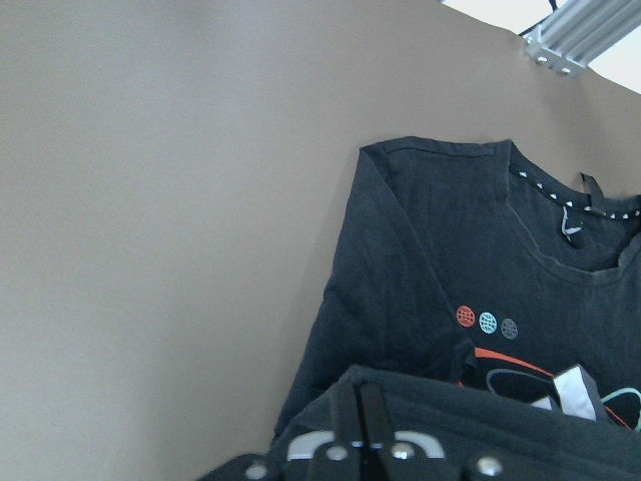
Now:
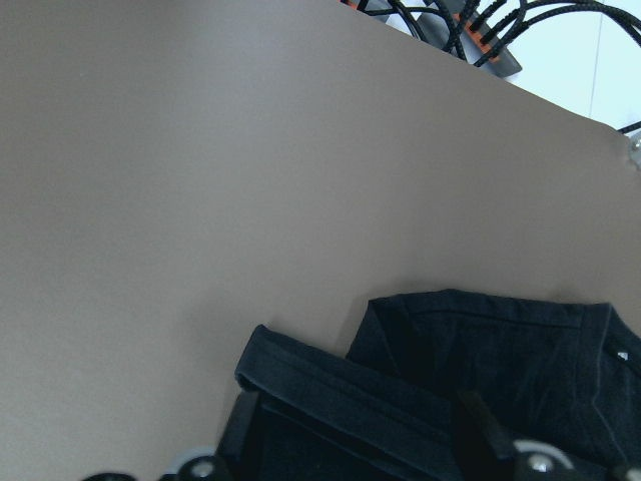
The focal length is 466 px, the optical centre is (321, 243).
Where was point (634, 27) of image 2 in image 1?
out of view
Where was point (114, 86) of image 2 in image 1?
out of view
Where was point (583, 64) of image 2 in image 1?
out of view
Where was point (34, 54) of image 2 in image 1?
out of view
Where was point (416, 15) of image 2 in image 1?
out of view
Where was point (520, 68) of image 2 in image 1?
out of view
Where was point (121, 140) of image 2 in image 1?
out of view
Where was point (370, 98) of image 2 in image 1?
out of view
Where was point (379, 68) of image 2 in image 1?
out of view
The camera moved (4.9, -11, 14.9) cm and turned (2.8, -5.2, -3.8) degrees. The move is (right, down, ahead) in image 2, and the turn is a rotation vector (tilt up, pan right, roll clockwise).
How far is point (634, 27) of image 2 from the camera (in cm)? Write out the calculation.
Same point in image 1: out of view, so can't triangulate
Depth by eye: about 37.1 cm
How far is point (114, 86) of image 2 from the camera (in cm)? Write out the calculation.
Same point in image 1: out of view, so can't triangulate
Depth by eye: about 27.6 cm
